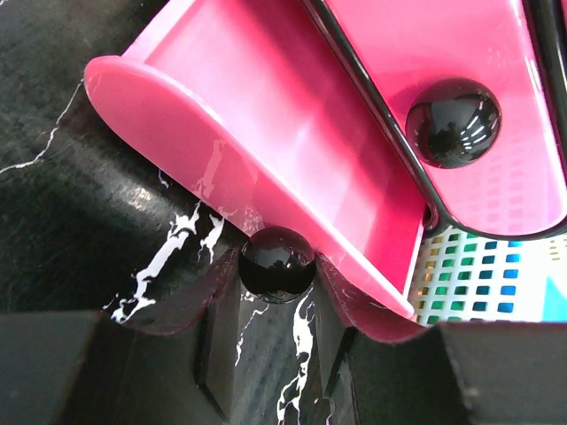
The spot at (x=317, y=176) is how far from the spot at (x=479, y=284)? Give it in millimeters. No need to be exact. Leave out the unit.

117

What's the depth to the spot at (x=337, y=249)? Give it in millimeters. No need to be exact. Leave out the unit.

136

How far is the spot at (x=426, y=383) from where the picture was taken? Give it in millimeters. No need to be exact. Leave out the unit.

32

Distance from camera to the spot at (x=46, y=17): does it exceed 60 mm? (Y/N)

Y

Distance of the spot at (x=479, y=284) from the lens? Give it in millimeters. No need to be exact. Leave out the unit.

203

